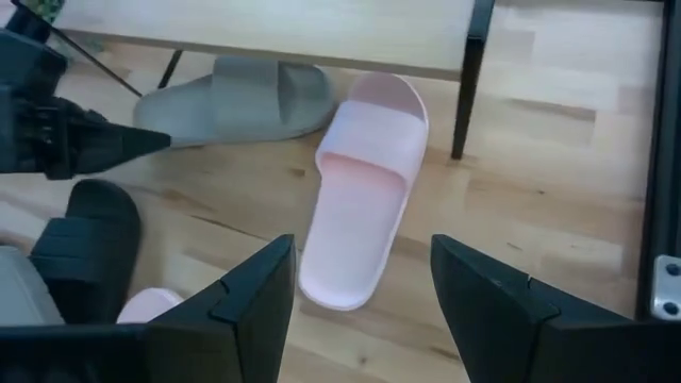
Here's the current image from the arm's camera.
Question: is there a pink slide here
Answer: yes

